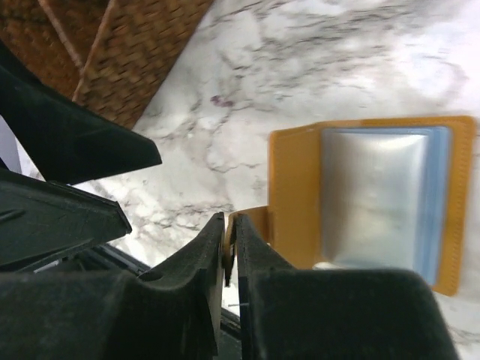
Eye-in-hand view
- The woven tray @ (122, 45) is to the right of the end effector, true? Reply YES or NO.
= NO
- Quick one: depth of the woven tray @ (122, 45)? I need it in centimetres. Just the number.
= 21.3
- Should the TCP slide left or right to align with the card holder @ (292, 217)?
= right
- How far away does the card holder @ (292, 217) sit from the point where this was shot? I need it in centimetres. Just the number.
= 18.2
